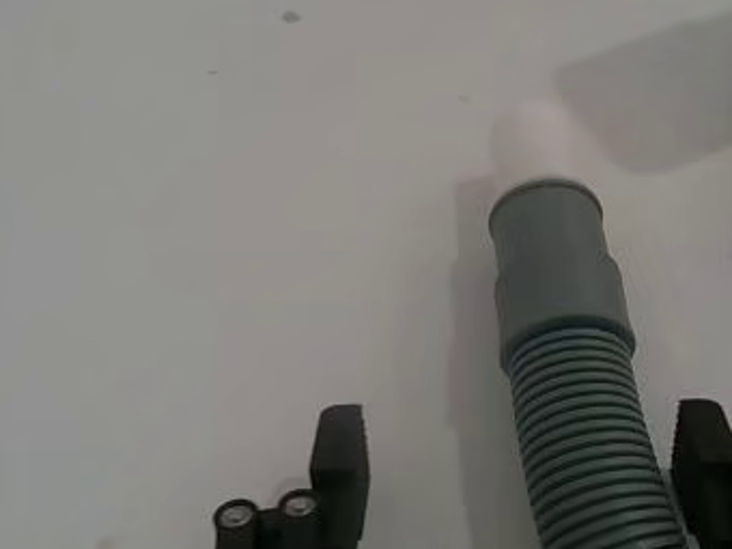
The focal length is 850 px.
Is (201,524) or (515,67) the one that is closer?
(201,524)

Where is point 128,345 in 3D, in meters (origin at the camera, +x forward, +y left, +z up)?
(0.165, 0.044, -0.014)

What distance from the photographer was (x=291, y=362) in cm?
15.9

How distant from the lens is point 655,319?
0.515ft

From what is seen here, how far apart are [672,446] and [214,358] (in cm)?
8.5

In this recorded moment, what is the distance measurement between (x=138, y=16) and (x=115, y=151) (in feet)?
0.155

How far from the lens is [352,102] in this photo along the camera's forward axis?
0.199 m

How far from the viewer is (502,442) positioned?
0.145 meters

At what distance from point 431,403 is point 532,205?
0.042 m

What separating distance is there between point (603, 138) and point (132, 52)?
114mm

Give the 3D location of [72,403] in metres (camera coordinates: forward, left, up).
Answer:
(0.158, 0.052, -0.023)

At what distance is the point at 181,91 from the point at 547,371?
11.4 cm

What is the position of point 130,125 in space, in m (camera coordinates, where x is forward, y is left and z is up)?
(0.201, 0.052, 0.033)

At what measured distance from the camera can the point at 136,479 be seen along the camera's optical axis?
0.486ft

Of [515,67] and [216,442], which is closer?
[216,442]

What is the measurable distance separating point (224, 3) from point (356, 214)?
0.080 metres

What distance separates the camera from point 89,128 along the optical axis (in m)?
0.201

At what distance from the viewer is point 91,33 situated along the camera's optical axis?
22.2cm

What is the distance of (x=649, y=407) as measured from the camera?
0.145 metres

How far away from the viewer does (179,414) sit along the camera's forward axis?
6.10 inches
